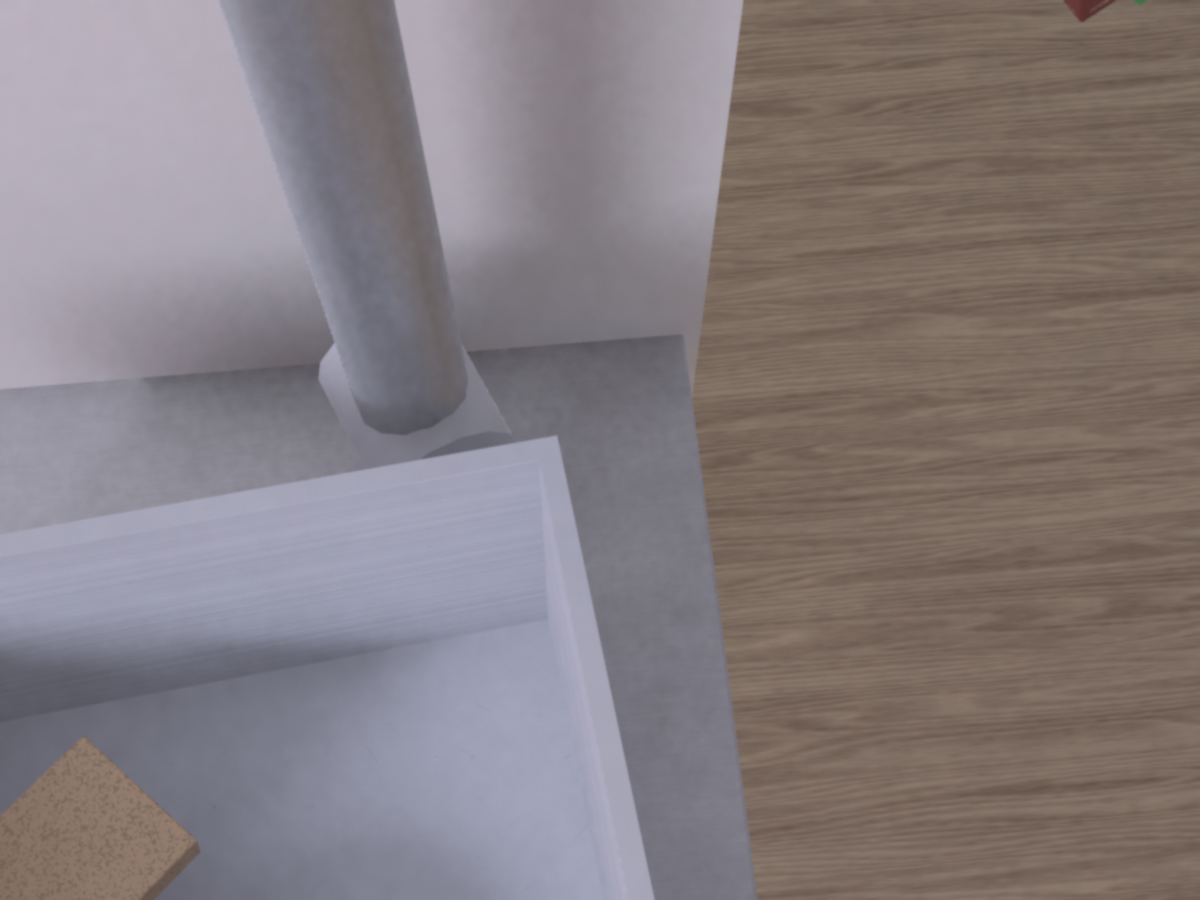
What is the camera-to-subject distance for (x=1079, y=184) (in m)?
2.182

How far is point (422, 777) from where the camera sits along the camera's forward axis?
3.026 feet

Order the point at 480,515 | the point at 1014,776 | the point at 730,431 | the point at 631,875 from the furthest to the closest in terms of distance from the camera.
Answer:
the point at 730,431 > the point at 1014,776 > the point at 480,515 > the point at 631,875

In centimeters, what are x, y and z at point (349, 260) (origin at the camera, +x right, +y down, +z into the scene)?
(-9.9, -7.5, 68.2)

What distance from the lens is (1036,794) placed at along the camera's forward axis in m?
1.858

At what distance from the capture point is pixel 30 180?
0.832 meters

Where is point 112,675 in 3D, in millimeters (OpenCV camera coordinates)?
(-255, 118, 902)

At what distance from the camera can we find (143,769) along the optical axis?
3.028 ft

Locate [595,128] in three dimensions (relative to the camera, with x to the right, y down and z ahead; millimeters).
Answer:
(-2, -156, 837)

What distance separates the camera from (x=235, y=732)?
93.2cm

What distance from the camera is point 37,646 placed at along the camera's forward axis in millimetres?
844

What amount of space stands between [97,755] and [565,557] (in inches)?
9.93

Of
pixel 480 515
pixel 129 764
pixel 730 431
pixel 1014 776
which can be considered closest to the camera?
pixel 480 515

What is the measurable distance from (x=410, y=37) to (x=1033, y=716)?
1.349 metres

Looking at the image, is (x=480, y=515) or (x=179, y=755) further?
(x=179, y=755)

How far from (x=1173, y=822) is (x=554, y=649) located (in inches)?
44.84

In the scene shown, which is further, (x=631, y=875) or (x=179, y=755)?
(x=179, y=755)

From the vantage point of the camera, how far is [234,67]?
2.521ft

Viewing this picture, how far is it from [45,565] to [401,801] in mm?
250

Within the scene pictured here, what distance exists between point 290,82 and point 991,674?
1.489m

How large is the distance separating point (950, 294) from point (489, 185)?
1.333 m

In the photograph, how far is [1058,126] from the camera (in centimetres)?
221.8
